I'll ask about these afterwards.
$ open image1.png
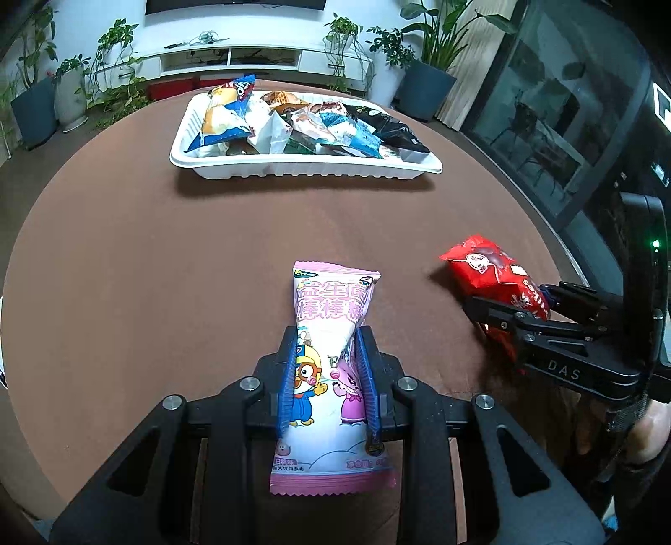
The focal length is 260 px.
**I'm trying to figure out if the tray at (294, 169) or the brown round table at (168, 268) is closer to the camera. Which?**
brown round table

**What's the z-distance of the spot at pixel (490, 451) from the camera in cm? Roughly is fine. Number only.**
5

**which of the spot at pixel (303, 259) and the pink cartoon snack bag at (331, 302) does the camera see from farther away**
spot at pixel (303, 259)

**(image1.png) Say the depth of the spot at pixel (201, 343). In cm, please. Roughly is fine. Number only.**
15

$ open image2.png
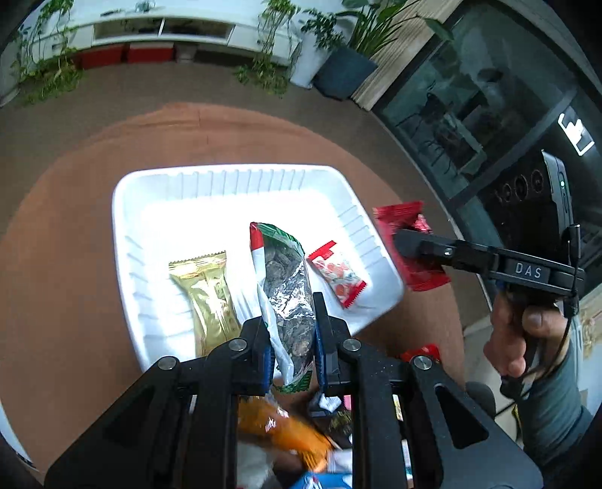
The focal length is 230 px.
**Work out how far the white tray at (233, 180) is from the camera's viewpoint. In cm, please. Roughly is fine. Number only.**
25

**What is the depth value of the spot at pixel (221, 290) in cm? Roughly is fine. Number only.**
20

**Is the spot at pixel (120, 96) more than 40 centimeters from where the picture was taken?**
yep

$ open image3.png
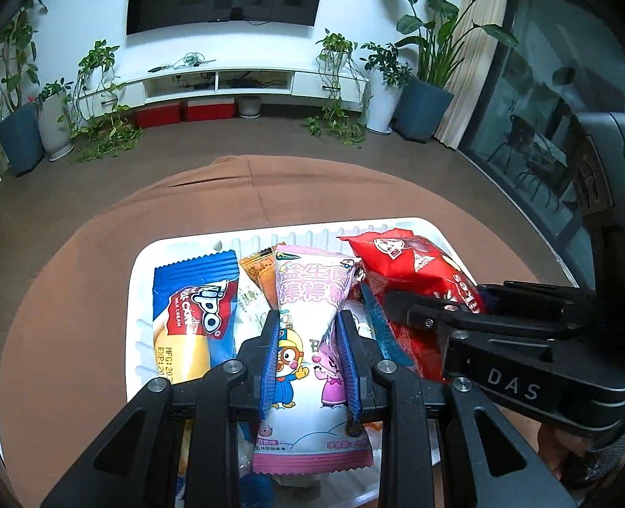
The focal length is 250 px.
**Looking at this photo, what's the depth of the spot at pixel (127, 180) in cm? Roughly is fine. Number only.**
118

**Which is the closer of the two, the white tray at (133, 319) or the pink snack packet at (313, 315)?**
pink snack packet

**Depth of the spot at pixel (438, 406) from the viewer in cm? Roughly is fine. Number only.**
6

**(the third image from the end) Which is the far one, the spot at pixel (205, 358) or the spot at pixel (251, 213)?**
spot at pixel (251, 213)

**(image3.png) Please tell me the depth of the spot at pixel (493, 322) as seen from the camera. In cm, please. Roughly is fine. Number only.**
9

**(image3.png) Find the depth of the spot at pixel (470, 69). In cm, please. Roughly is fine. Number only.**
167

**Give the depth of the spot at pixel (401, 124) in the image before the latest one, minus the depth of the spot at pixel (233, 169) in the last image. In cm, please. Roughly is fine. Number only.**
216

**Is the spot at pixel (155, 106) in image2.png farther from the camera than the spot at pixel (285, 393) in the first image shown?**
yep

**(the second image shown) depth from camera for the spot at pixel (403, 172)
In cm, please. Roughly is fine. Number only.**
209

